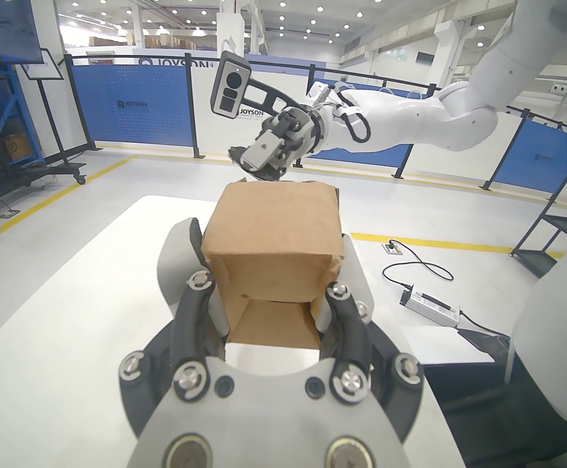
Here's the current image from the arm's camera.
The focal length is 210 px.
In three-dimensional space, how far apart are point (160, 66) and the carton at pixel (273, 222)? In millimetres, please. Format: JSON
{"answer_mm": 3244}
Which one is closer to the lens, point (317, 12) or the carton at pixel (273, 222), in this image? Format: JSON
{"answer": "carton at pixel (273, 222)"}
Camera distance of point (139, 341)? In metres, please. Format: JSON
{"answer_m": 0.277}
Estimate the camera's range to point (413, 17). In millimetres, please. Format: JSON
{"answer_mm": 4153}
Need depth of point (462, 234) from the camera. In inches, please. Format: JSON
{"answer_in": 72.6}
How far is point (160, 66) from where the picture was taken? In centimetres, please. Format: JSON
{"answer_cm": 233.4}
